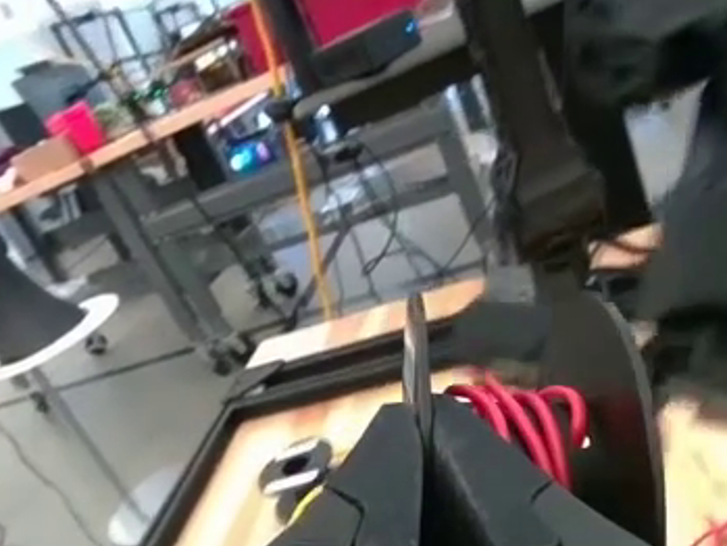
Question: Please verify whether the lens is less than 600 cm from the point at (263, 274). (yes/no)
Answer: Yes

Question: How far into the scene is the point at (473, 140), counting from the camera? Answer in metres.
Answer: 2.274

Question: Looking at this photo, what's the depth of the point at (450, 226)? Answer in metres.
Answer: 2.411

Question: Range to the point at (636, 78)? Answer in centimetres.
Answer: 26.8

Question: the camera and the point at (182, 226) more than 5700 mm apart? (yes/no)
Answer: No

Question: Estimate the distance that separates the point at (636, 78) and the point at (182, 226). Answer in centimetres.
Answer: 236.0

